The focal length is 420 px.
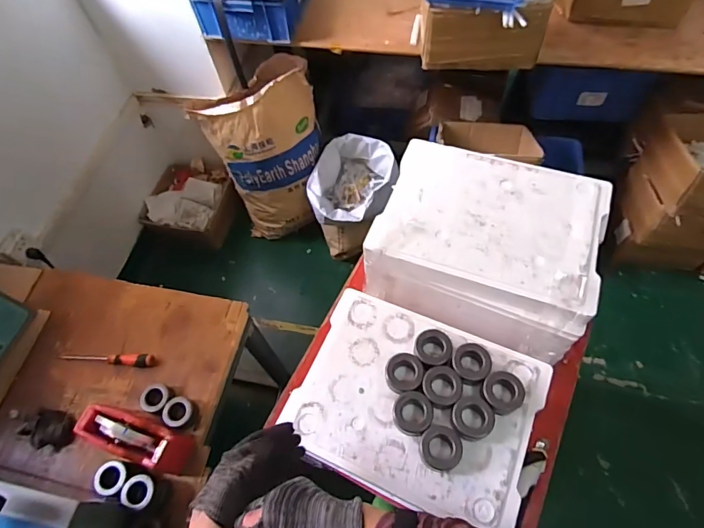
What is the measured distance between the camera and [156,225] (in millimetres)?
1671

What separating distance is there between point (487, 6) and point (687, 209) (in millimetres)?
889

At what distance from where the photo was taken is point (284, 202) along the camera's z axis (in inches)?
65.06

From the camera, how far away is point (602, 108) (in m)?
1.567

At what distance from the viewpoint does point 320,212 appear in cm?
152.3

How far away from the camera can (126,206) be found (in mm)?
1694

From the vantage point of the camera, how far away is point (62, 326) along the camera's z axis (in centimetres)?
100.1

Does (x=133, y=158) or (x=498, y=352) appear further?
(x=133, y=158)

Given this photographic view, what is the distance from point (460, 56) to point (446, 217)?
630 millimetres

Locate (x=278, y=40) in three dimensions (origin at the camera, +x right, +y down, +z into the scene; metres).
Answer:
(-0.226, -0.689, 1.307)

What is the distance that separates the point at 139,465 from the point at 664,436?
1504 mm

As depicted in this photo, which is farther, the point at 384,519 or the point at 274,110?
the point at 274,110

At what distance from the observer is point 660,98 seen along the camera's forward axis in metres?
1.469

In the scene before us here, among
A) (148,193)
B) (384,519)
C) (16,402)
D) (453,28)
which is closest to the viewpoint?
(384,519)

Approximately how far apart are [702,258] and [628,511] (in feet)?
3.061

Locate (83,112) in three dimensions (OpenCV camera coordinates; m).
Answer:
(-0.937, -0.528, 1.480)

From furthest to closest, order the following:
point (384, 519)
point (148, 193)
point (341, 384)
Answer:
1. point (148, 193)
2. point (341, 384)
3. point (384, 519)

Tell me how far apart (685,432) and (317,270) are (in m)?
1.371

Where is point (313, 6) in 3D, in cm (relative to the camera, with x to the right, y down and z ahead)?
(-12.9, -86.2, 142.4)

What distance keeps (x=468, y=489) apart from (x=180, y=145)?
174.4 centimetres

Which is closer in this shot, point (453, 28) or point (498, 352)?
point (498, 352)

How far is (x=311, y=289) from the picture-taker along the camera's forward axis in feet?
5.763

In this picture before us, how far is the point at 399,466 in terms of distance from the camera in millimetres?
641
